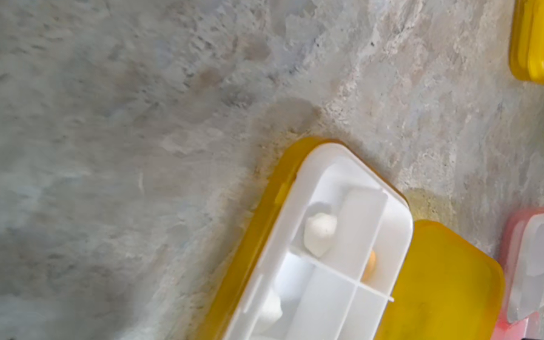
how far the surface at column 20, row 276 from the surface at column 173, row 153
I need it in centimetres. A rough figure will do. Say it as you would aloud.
Four centimetres.
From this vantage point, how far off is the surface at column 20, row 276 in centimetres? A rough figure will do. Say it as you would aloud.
Nine centimetres.
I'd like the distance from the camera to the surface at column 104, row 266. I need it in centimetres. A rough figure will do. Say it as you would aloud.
Ten centimetres.
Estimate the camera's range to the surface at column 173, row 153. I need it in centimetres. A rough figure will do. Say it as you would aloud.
Eleven centimetres.
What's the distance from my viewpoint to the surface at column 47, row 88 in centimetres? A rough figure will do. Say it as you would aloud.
Nine centimetres.
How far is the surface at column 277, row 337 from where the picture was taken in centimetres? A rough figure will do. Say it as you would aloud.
Thirteen centimetres.
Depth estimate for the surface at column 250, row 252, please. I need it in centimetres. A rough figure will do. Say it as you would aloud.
Twelve centimetres.
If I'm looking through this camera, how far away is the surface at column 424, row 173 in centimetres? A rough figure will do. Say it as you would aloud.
Seventeen centimetres.
